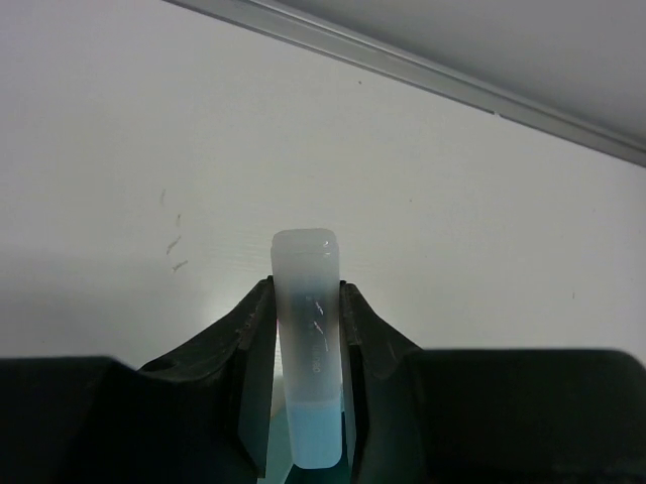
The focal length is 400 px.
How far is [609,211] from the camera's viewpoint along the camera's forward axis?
0.552 meters

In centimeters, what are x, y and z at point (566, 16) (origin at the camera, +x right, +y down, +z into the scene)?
(26.7, -25.2, 43.6)

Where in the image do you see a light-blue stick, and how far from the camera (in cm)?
(307, 333), 15.2 cm

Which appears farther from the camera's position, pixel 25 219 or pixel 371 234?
pixel 371 234

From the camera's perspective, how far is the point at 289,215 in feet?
1.163

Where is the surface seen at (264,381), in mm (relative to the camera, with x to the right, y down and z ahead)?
(-17, 38, 109)

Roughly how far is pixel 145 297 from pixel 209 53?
0.718ft

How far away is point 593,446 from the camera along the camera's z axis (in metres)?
0.029

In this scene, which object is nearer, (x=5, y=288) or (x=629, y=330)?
(x=5, y=288)

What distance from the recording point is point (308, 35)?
403mm

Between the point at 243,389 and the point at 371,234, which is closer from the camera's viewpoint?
the point at 243,389

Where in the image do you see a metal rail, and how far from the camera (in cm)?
[404,72], 44.8 cm

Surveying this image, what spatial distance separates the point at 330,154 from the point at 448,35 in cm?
23.2

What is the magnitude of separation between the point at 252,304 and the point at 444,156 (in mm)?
377

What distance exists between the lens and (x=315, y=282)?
5.81 inches

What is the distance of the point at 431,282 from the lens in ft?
1.325

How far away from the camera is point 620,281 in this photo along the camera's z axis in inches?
21.03

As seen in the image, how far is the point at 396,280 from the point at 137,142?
10.15 inches

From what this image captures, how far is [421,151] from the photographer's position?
1.409 ft
